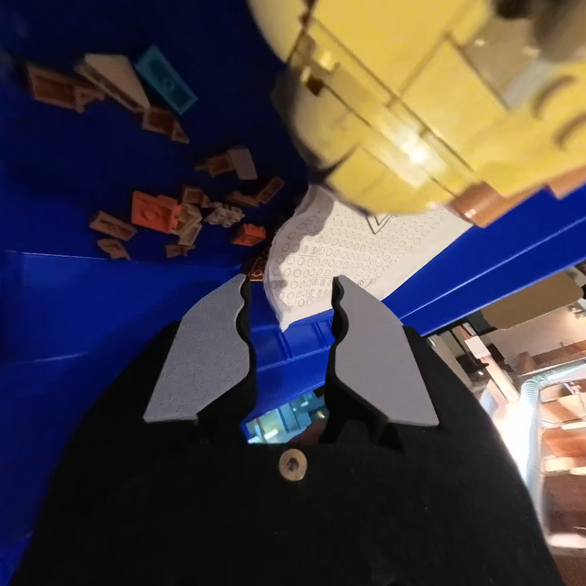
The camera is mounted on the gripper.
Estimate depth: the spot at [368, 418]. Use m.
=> 0.065 m
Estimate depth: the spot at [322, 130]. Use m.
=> 0.045 m
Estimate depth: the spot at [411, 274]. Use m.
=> 0.236 m
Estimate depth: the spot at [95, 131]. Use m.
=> 0.081 m
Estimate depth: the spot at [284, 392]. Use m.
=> 0.164 m
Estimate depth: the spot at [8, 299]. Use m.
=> 0.097 m
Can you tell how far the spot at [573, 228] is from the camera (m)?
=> 0.176 m
